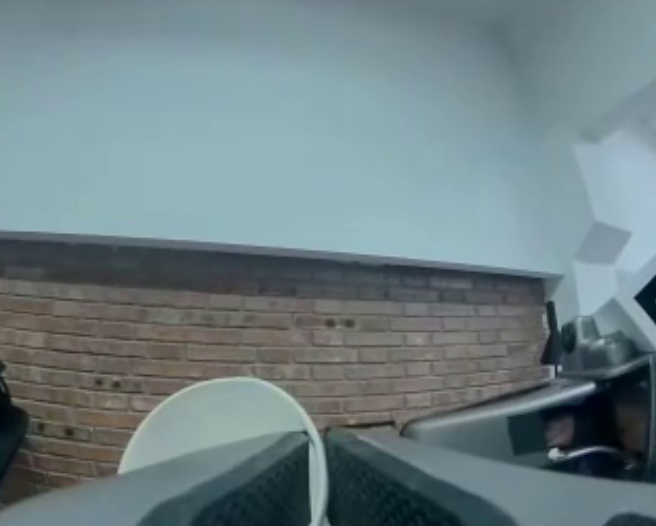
So how far away from us is the thin rim wall near (316,524) in this picture? Report lengths in inches. 3.8
Is the camera more than 60 inches away from the surface at (268,190)? nope
So how far away from us is the surface at (413,255) in this picture? Report lengths in inches. 44.0
